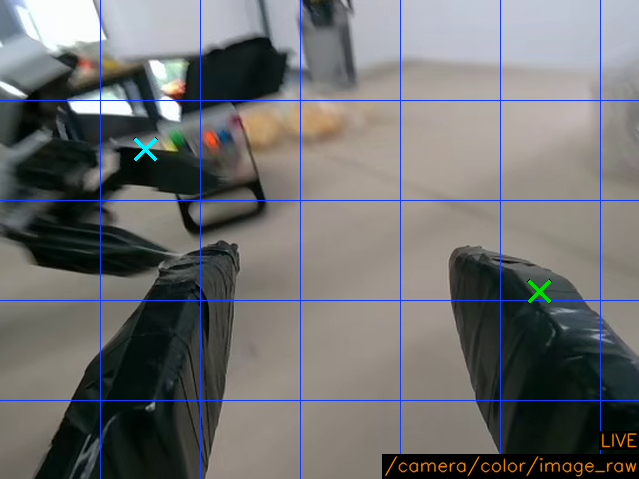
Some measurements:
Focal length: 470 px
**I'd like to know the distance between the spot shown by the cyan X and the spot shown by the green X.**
267 mm

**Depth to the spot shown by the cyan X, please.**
287 mm

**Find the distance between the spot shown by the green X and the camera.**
72 mm

